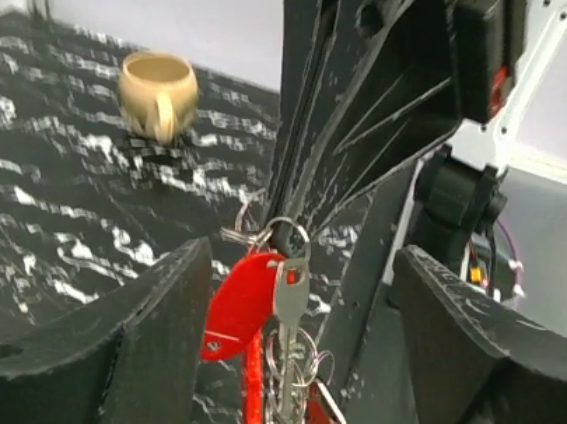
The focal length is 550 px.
(1) How broad is the tan mug?
Solution: 9 cm.
(2) What's farther from the viewpoint: the tan mug or the key at column 291, row 280?
Solution: The tan mug.
(3) Give me the range from the camera to the red tag at column 242, row 301.
Solution: 18 cm.
